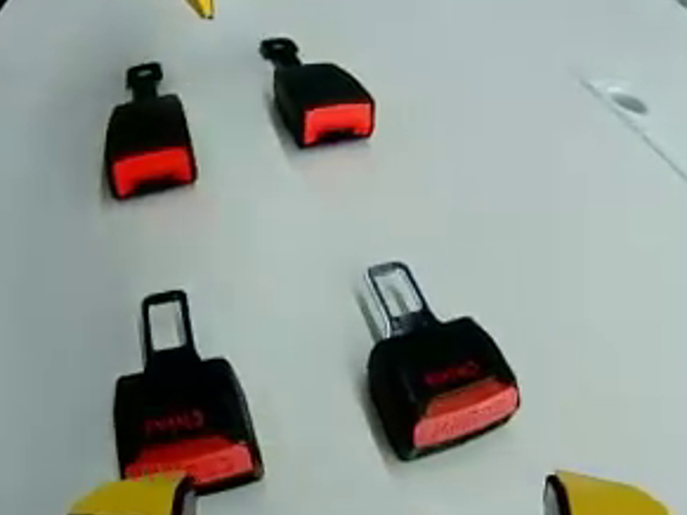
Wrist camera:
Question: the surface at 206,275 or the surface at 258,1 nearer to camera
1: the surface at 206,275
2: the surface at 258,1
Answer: 1: the surface at 206,275

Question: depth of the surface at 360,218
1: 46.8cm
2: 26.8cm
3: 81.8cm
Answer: 2: 26.8cm

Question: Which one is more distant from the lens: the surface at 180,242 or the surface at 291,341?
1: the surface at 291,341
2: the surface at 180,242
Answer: 2: the surface at 180,242

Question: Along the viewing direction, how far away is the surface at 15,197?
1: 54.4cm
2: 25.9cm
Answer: 2: 25.9cm

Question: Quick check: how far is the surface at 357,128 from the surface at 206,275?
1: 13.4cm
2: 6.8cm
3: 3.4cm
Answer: 1: 13.4cm

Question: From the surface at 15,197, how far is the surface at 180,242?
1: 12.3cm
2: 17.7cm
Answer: 1: 12.3cm

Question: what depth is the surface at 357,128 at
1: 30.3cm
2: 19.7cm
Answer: 1: 30.3cm

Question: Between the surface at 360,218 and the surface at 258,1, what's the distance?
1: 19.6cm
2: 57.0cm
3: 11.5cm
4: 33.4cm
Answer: 4: 33.4cm

